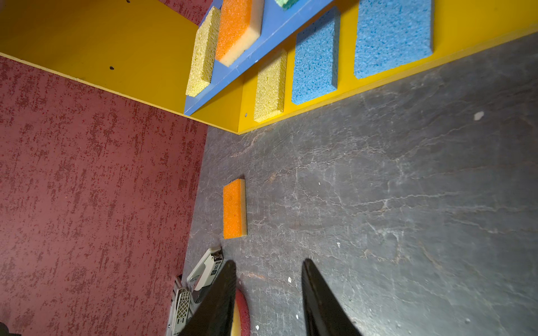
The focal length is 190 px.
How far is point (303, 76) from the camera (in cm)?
30.3
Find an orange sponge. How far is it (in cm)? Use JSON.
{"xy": [234, 216], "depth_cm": 41.2}
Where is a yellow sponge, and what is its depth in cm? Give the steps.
Position in the image: (271, 75)
Edge pixels: (267, 118), (273, 58)
Size in pixels = √((273 - 267)² + (118 - 58)²) = 60 px
True size ≈ 11.5 cm
Distance from the camera = focal length · true size / size in pixels = 190 · 11.5 / 60 = 36.4 cm
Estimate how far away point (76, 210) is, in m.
0.520
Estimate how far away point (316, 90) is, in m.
0.280
